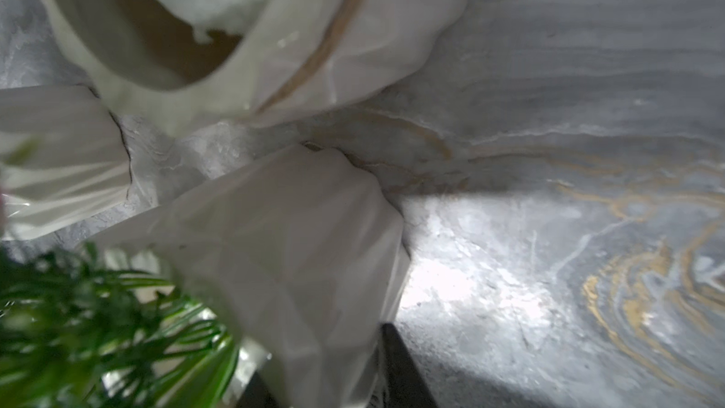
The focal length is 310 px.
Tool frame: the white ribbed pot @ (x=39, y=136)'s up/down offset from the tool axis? Nudge it 0.025 m up.
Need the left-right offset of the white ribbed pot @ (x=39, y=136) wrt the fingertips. Best guess: 0.174 m left.
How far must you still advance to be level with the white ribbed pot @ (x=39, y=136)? The white ribbed pot @ (x=39, y=136) is 0.102 m ahead.
